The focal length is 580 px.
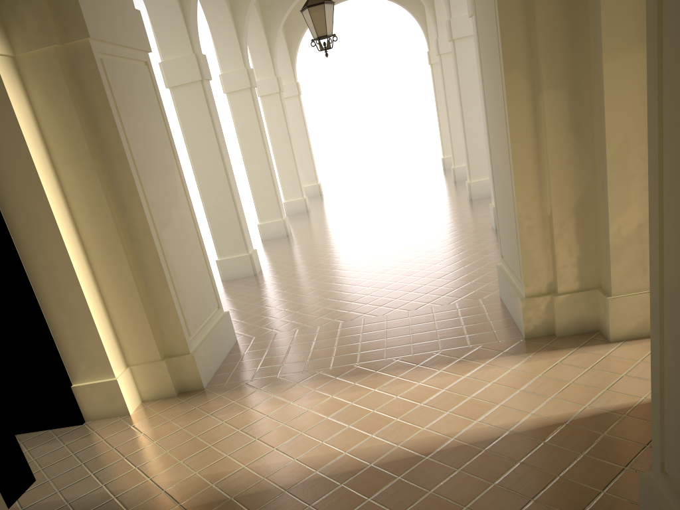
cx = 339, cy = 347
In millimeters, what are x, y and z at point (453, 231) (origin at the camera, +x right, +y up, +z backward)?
(2228, 2276, -11375)

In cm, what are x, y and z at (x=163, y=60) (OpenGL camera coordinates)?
(-306, 498, -1010)

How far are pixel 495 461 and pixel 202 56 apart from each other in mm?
9169

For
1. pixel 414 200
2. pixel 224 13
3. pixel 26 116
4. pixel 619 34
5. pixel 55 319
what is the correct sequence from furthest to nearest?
pixel 414 200, pixel 224 13, pixel 55 319, pixel 26 116, pixel 619 34

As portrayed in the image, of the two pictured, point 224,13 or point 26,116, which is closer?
point 26,116

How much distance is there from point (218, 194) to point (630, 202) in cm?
772

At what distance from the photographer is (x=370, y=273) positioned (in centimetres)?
967

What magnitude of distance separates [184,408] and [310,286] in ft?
13.5

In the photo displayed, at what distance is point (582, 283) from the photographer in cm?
566

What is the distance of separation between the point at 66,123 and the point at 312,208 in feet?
45.4

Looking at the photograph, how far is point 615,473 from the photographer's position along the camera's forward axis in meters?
3.75

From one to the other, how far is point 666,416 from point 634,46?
11.2ft

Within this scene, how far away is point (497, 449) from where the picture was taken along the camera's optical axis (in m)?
4.26

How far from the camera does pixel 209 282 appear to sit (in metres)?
7.33

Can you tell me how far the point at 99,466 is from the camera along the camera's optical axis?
529cm

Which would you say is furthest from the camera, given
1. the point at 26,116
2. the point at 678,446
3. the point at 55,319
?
the point at 55,319

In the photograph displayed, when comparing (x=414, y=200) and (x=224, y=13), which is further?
(x=414, y=200)

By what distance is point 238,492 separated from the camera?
4436mm

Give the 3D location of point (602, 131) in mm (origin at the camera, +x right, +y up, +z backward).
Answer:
(2228, 1832, -4934)

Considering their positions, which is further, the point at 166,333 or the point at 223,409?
the point at 166,333

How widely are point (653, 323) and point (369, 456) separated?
2416 millimetres

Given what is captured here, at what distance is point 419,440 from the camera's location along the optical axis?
181 inches

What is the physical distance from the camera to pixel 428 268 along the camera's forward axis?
9239 mm
